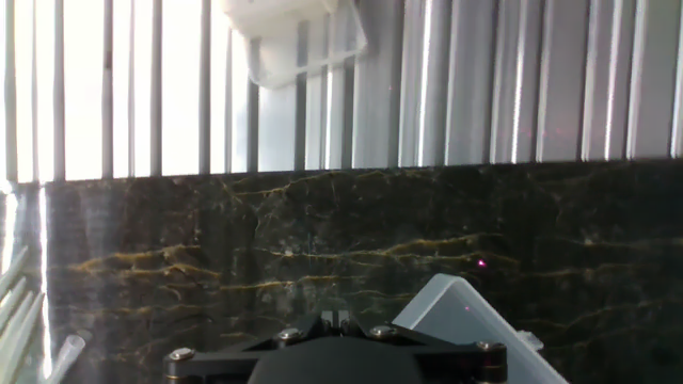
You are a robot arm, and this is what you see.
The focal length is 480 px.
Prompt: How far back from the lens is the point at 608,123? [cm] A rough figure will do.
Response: 41

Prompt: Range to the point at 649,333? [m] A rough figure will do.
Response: 0.42

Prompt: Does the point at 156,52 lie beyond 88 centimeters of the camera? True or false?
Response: False.

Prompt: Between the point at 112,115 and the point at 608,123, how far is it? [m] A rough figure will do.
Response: 0.42

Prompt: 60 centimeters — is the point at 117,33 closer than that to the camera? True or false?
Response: True.

